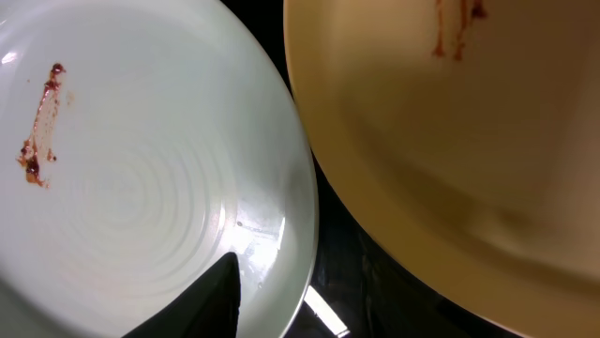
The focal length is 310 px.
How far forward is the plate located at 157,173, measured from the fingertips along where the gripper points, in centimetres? 3.8 centimetres.
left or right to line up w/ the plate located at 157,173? Left.
